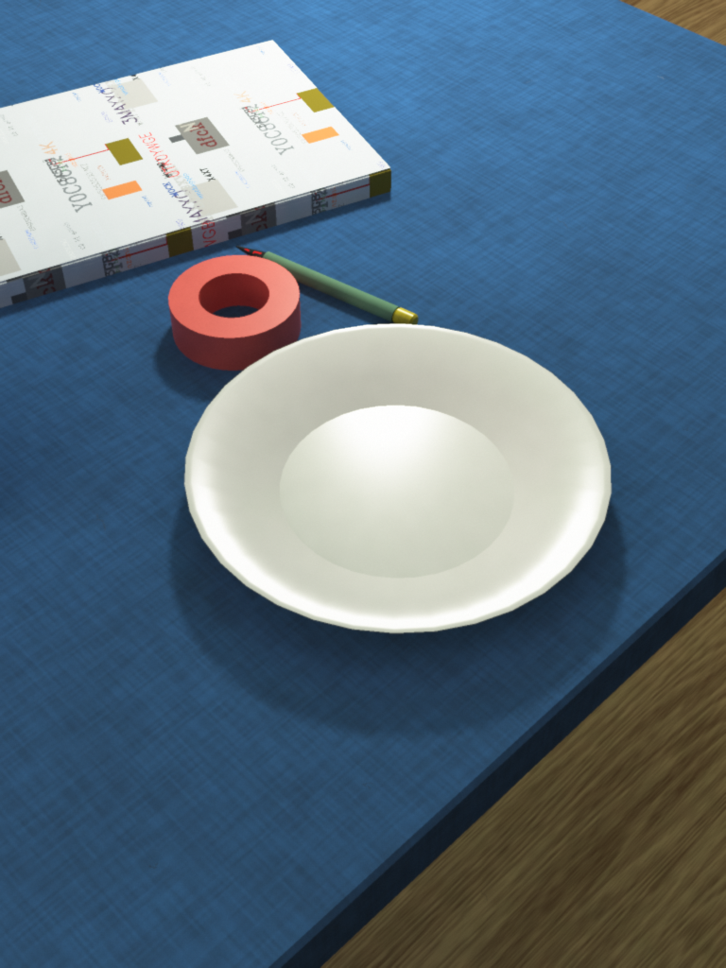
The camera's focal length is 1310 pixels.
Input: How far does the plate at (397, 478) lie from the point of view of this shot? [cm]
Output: 53.3 cm
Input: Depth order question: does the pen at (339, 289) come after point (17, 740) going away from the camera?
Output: yes
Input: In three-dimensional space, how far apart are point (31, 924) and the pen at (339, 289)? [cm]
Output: 31.9 cm
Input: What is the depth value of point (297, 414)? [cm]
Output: 55.3 cm
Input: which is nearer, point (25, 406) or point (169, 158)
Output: point (25, 406)
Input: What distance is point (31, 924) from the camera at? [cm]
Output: 40.8 cm
